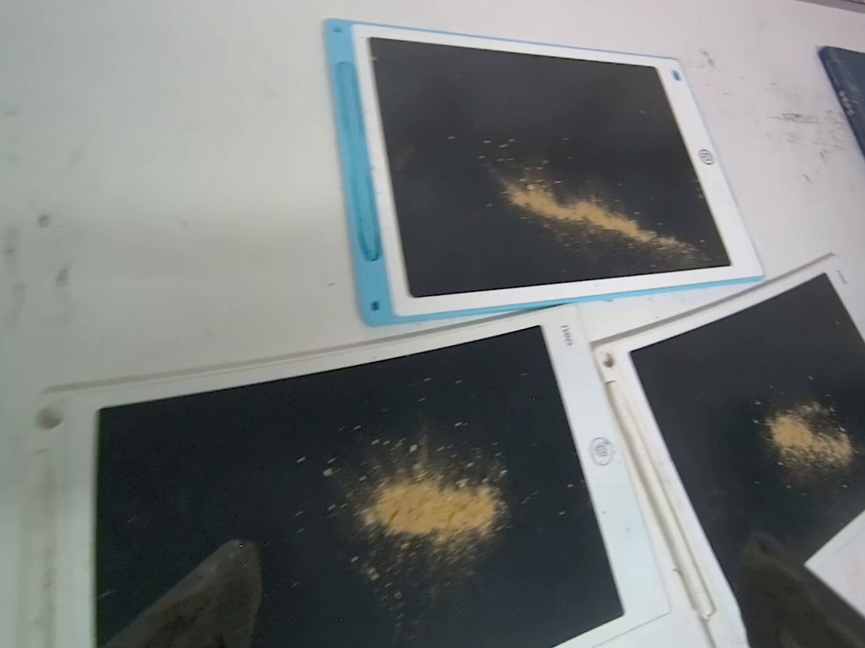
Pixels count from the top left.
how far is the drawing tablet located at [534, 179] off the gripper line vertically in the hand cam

Up 0.2 centimeters.

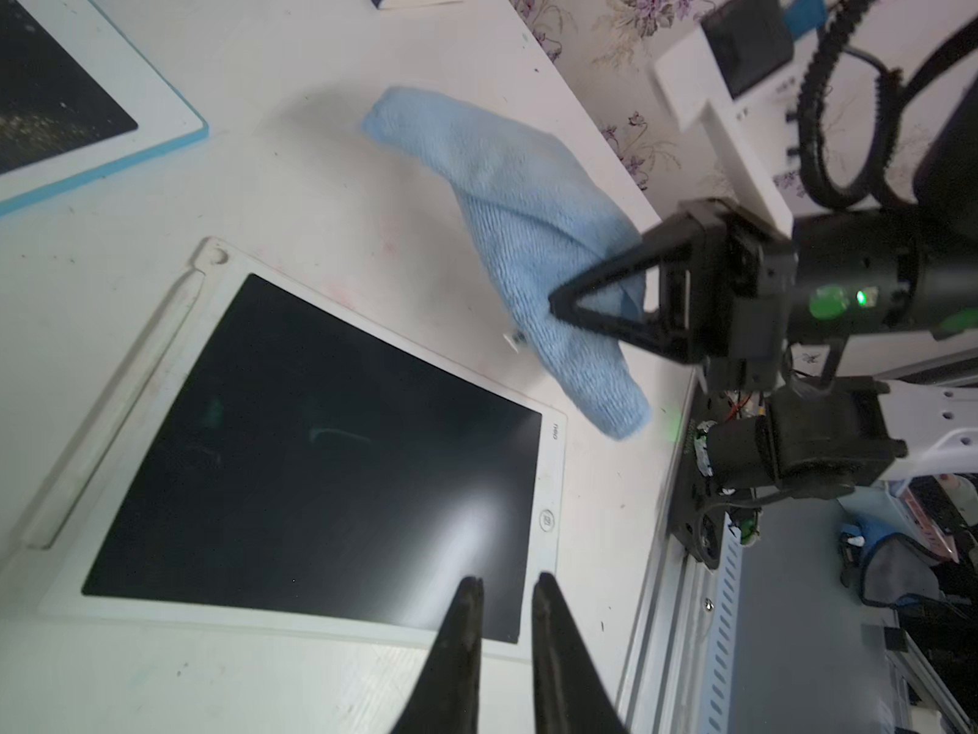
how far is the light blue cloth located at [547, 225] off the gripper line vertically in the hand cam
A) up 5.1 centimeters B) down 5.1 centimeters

A

